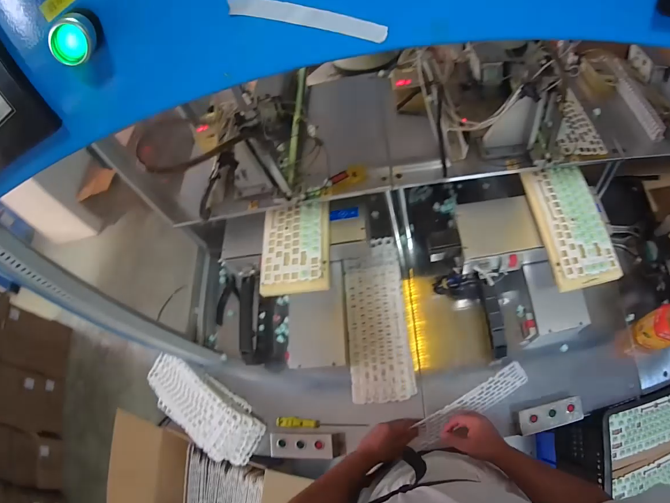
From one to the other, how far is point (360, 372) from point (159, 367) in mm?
580

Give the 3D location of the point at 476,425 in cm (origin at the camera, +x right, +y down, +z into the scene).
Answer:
(23.7, 31.2, 53.4)

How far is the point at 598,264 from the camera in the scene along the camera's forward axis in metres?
0.543

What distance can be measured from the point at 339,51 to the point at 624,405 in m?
0.934

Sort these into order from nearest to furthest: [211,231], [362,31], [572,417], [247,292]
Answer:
1. [362,31]
2. [572,417]
3. [247,292]
4. [211,231]

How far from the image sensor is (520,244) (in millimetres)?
659

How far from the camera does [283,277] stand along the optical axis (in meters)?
0.721

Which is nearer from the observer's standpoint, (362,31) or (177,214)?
(362,31)

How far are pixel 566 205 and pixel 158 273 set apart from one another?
198.2 centimetres

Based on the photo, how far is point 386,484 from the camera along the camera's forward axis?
1.480ft

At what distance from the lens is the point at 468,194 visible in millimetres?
939

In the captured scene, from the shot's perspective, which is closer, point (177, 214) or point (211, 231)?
point (177, 214)

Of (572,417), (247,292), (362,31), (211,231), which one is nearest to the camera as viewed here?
(362,31)

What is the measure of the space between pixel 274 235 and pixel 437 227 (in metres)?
0.434

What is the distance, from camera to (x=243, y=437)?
2.449 ft

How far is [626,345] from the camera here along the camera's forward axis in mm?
631

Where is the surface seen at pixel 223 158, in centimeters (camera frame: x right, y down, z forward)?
(-20.0, -16.0, 58.9)

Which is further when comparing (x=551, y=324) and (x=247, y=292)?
(x=247, y=292)

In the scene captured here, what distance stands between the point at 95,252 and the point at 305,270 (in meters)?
2.097

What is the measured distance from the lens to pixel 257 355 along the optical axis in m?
0.864

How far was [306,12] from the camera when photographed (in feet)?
0.419

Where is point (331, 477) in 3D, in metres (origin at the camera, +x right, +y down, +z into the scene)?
(-0.018, 0.362, 0.486)

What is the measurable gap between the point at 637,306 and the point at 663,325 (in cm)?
21.9
